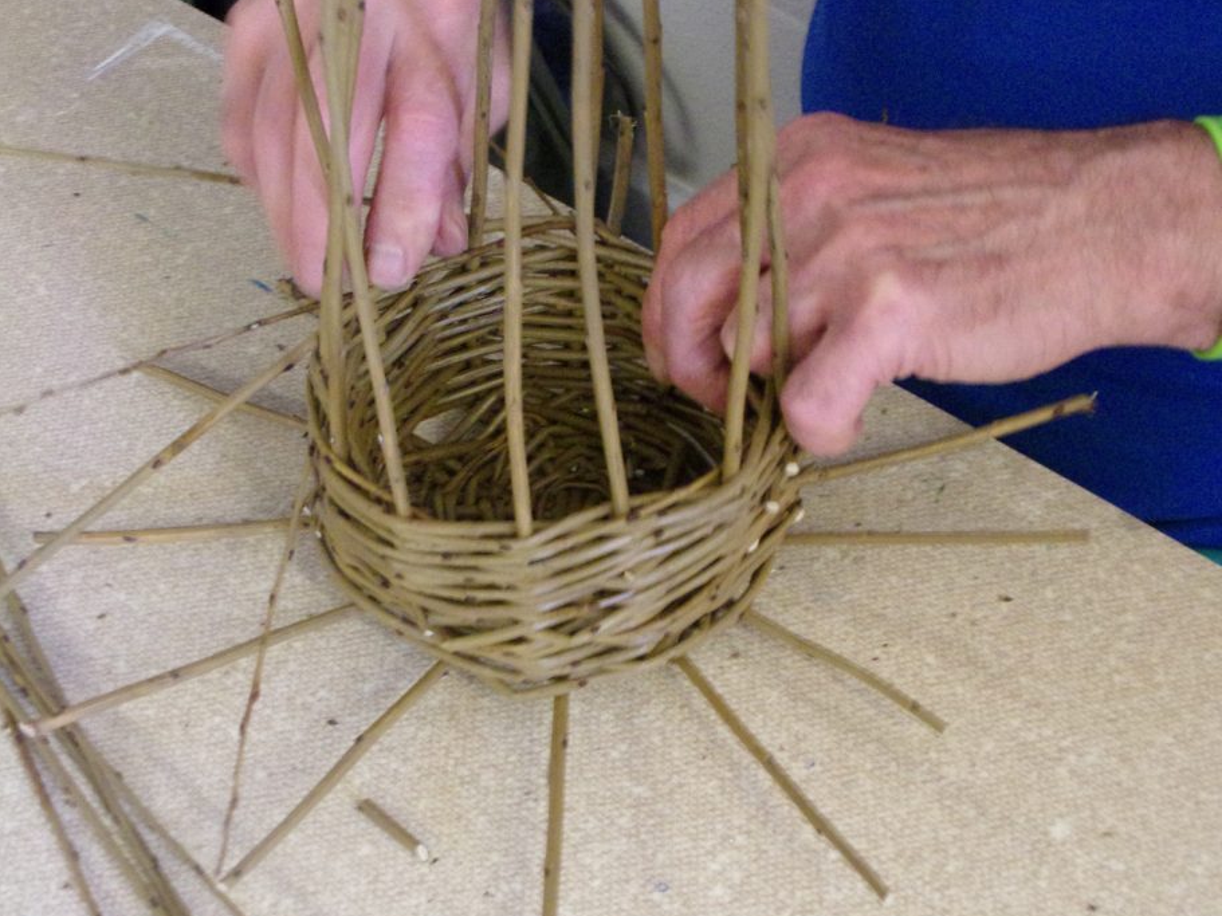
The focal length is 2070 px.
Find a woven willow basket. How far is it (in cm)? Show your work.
Location: (576, 531)
Endpoints: (349, 317), (731, 618)
Size in the image = sqrt((731 - 349)^2 + (618 - 317)^2) = 486 px
Real size ≈ 16.5 cm
Distance = focal length * real size / size in the image = 2070 * 16.5 / 486 = 70.3 cm
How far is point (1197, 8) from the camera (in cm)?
81.2
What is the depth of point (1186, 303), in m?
0.735
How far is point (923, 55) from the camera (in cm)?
91.7
